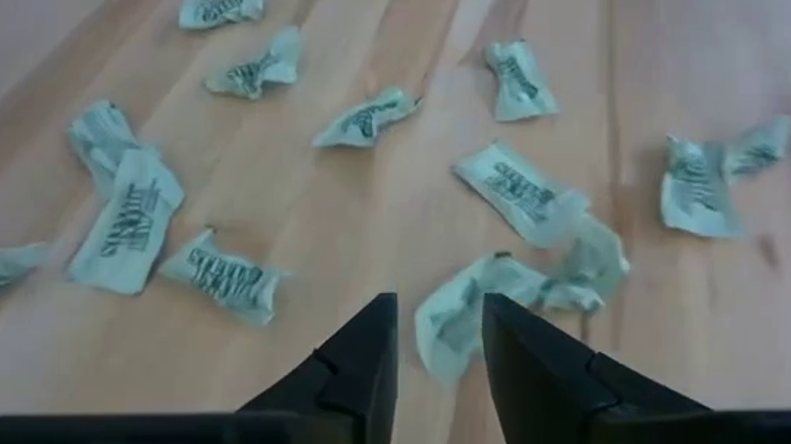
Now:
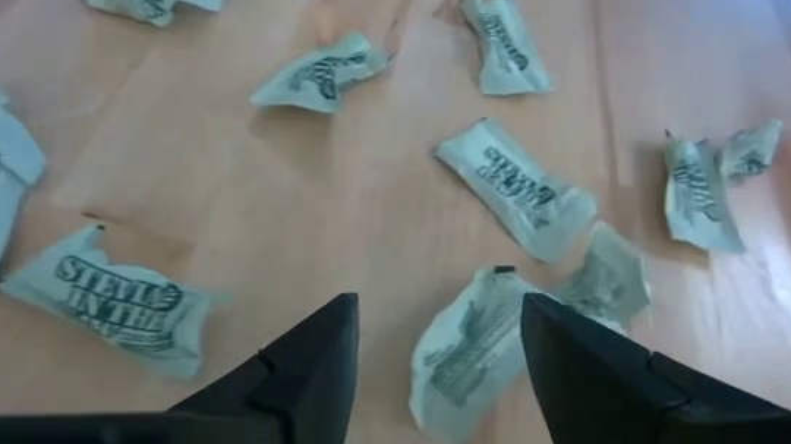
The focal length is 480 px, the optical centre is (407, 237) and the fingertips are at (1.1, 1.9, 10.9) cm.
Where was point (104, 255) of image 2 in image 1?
[216, 248]
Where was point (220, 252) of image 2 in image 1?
[290, 246]
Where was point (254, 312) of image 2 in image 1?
[312, 287]
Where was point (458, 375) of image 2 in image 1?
[458, 330]
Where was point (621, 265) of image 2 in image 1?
[605, 250]
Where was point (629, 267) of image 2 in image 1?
[607, 248]
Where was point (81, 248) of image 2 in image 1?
[202, 243]
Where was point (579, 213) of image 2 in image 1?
[572, 209]
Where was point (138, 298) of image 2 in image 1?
[236, 275]
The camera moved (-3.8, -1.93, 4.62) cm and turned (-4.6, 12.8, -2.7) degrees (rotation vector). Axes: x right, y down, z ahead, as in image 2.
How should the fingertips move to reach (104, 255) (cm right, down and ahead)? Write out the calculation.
Match in image 1: (216, 248)
Lens distortion: small
Without the rotation = (216, 248) rotated by (4.6, -12.8, 2.7) degrees = (77, 195)
Shift in y = 195 - 255 = -60 px
Pixels from centre = 195 - 237 = -42 px
Depth = (focal length * move down - pixels from centre * move ahead) / shift = (480 * (-1.93) - (-42) * 4.62) / (-60) = (-926.4 - (-194.04)) / (-60) = -732.36 / (-60) = 12.2 cm
Right of the camera = (x - centre x) * depth / focal length = (104 - 407) * 12.2 / 480 = -7.7 cm
Down from the camera = (y - centre y) * depth / focal length = (255 - 237) * 12.2 / 480 = 0.5 cm
Offset = (right, down, depth) - fingertips = (-7.7, 0.5, 12.2) - (1.1, 1.9, 10.9) = (-8.8, -1.4, 1.3) cm
Is that point where the fingertips would close? no
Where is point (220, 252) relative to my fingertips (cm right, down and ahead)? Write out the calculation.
Match in image 1: (290, 246)
Lens distortion: small
Without the rotation = (290, 246) rotated by (4.6, -12.8, 2.7) degrees = (168, 198)
Shift in y = 198 - 252 = -54 px
Pixels from centre = 198 - 237 = -39 px
Depth = (focal length * move down - pixels from centre * move ahead) / shift = (480 * (-1.93) - (-39) * 4.62) / (-54) = (-926.4 - (-180.18)) / (-54) = -746.22 / (-54) = 13.8 cm
Right of the camera = (x - centre x) * depth / focal length = (220 - 407) * 13.8 / 480 = -5.4 cm
Down from the camera = (y - centre y) * depth / focal length = (252 - 237) * 13.8 / 480 = 0.4 cm
Offset = (right, down, depth) - fingertips = (-5.4, 0.4, 13.8) - (1.1, 1.9, 10.9) = (-6.5, -1.5, 2.9) cm
Is that point where the fingertips would close? no
